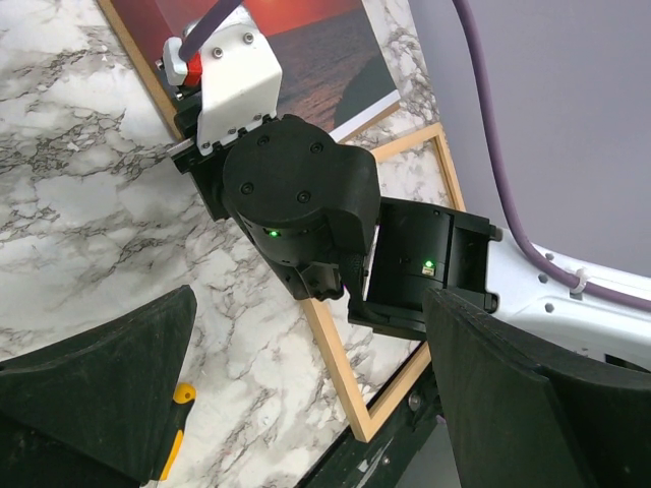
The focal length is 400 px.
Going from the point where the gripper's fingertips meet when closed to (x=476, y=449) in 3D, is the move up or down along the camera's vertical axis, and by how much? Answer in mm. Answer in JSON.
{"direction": "down", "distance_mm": 32}

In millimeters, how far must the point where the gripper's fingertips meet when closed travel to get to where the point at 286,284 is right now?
113

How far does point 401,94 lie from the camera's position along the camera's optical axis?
26.59 inches

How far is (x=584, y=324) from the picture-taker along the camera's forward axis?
239mm

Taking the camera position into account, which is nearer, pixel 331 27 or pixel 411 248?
pixel 411 248

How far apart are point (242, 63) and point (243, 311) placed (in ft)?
0.852

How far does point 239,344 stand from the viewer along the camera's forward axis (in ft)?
1.337

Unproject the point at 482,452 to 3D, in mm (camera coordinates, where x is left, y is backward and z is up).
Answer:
(-38, -96, -50)

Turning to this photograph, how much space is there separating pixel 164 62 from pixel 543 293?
261 mm

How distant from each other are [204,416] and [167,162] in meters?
0.241

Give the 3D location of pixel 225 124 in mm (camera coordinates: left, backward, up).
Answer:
(63, -243, 76)

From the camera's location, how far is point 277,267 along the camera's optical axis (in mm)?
256

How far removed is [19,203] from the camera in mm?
288

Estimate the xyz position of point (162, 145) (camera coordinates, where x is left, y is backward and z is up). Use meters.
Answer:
(0.155, -0.369, 0.096)

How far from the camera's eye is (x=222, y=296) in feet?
1.307

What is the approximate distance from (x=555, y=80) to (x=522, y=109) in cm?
6.6

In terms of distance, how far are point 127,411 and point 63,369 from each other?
27 millimetres

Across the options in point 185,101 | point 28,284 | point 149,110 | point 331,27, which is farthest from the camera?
point 331,27

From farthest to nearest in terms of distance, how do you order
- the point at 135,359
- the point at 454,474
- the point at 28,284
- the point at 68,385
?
the point at 454,474
the point at 28,284
the point at 135,359
the point at 68,385

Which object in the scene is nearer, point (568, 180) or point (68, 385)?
point (68, 385)

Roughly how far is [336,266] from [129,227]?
0.679ft

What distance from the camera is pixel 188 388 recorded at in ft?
1.150

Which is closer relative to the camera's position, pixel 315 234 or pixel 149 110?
pixel 315 234

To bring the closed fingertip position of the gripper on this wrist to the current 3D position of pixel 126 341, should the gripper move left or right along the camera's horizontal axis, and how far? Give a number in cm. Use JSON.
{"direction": "left", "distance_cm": 4.3}

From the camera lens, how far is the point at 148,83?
0.361 m

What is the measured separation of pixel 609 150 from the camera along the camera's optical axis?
2.135 feet

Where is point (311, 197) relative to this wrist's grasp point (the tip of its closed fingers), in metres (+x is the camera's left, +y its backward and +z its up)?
(0.001, -0.033, 0.042)
